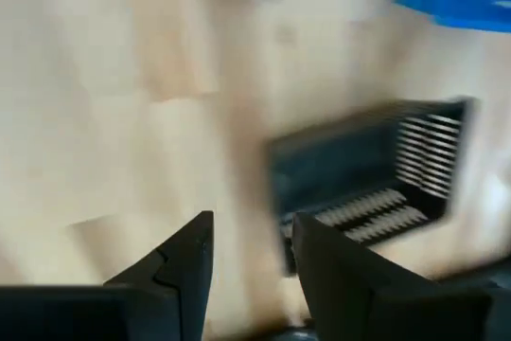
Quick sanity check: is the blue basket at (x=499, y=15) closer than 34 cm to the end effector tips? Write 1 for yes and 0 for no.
1
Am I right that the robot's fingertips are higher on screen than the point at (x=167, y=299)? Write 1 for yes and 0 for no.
1
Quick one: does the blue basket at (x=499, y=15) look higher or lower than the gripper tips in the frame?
higher
